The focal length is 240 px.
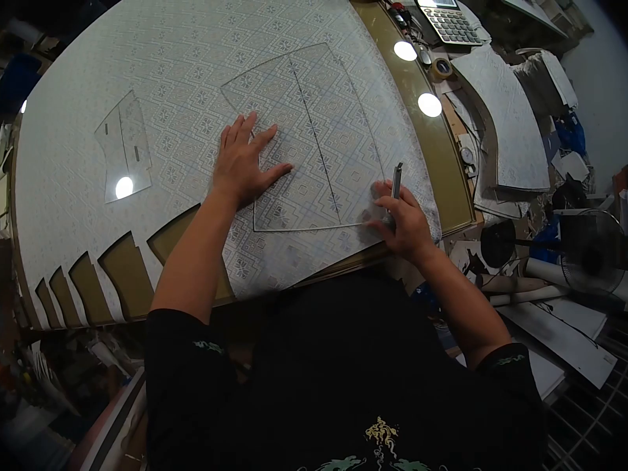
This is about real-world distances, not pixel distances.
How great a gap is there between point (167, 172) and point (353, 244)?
1.326 feet

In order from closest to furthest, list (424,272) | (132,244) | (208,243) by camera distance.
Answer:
1. (208,243)
2. (424,272)
3. (132,244)

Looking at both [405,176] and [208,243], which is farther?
[405,176]

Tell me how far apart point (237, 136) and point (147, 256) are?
0.321m

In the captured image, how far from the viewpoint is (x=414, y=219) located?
0.376m

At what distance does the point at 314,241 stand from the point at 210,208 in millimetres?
192

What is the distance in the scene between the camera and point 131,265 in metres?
0.432

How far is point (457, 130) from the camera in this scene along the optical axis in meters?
0.449

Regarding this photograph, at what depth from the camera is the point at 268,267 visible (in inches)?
17.18

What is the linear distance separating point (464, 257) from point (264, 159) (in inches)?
58.28

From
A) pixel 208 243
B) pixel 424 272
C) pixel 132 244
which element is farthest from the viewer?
pixel 132 244

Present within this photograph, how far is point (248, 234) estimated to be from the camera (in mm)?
433

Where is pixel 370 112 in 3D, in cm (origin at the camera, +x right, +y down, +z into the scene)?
(11.3, -24.1, 41.9)

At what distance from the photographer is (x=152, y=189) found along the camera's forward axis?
0.417m

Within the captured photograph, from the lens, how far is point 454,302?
0.334 meters

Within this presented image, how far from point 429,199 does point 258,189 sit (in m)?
0.324

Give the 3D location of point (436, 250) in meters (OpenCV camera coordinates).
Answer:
(0.216, 0.027, 0.385)

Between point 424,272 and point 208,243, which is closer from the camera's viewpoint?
point 208,243

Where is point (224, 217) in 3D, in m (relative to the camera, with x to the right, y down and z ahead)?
(-0.140, -0.027, 0.358)

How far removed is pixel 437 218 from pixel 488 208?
0.564 feet

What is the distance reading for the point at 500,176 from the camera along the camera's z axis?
0.402 m

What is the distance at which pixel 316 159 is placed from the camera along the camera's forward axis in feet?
1.386

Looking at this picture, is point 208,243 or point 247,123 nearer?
point 208,243
